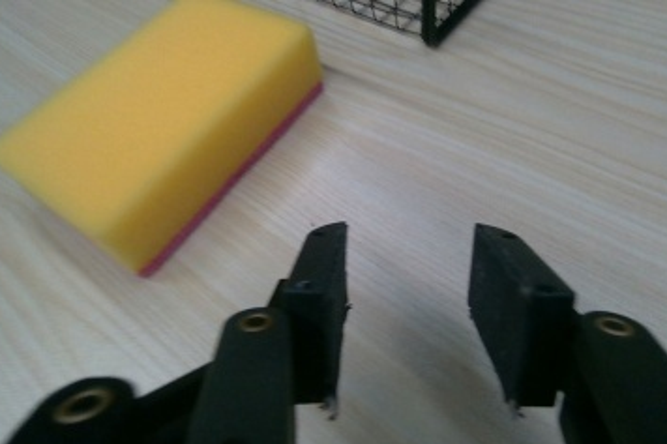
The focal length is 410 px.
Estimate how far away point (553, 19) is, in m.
0.190
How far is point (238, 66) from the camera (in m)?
0.153
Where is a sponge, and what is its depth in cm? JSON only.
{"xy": [130, 152], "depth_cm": 13.7}
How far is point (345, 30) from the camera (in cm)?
20.2
